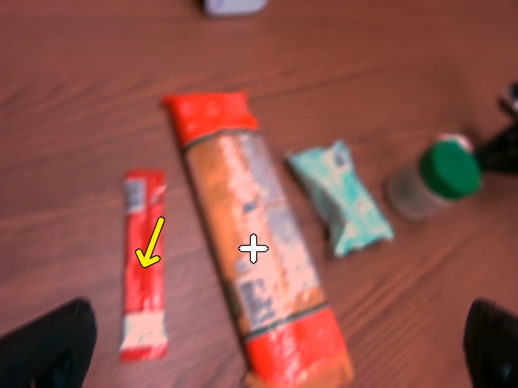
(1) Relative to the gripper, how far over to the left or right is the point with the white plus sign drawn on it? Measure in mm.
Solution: 19 left
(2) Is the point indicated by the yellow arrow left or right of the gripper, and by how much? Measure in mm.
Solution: 106 left
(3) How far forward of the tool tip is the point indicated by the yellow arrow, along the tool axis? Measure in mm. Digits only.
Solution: 159
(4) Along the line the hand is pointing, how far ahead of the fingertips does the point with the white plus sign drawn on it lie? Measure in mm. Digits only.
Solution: 182
